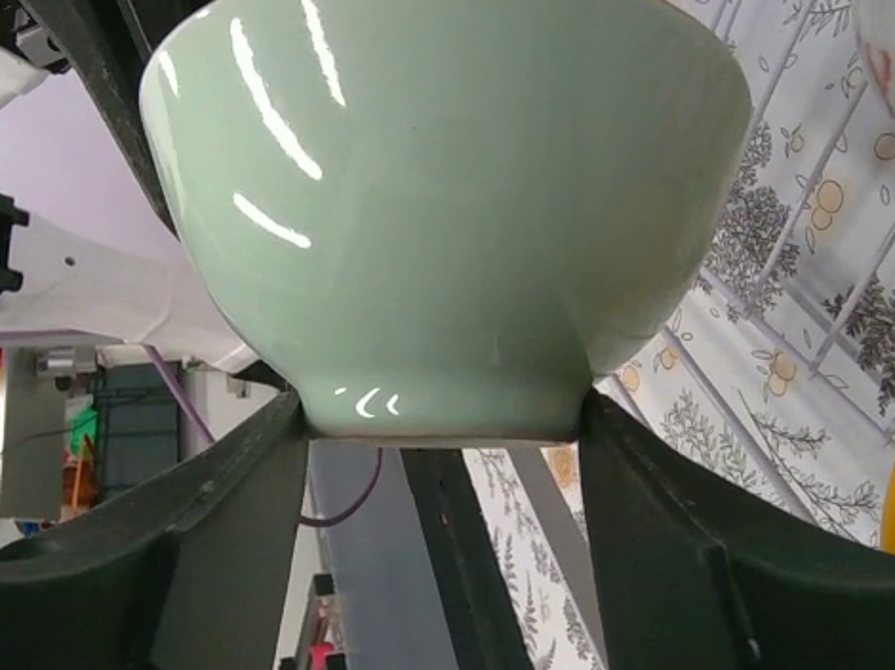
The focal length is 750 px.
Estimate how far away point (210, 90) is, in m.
0.112
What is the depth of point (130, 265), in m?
0.522
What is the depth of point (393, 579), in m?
0.718
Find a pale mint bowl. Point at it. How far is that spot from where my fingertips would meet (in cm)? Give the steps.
Where the fingertips would meet: pixel (445, 407), depth ≈ 14.9 cm
Pale mint bowl: pixel (444, 168), depth ≈ 10.6 cm
Ahead = object depth − fingertip depth = 10.6 − 14.9 = -4.3 cm
Right of the fingertips ≈ 0.0 cm
Down from the fingertips ≈ -3.9 cm
Distance = √(ahead² + right² + down²) = √((-4.3)² + 0.0² + (-3.9)²) = 5.8 cm
